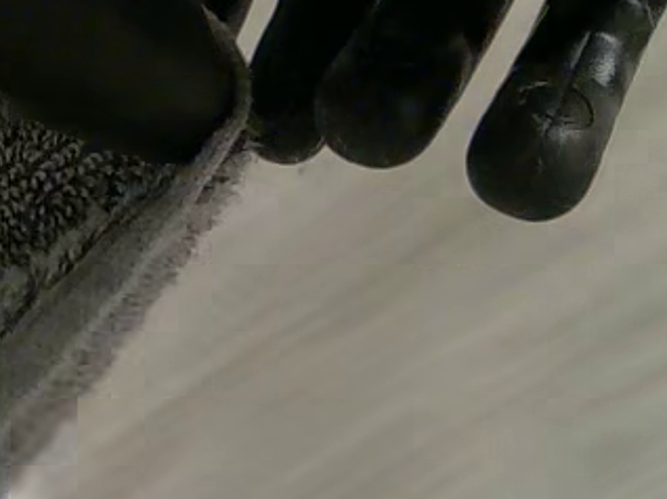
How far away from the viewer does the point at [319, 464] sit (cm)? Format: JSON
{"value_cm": 55.8}
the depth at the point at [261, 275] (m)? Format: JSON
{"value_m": 0.608}
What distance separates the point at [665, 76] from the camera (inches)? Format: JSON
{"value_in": 23.0}
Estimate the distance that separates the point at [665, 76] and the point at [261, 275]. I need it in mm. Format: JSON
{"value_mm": 316}
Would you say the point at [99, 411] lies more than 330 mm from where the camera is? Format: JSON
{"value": true}
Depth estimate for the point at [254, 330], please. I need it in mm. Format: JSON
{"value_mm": 596}
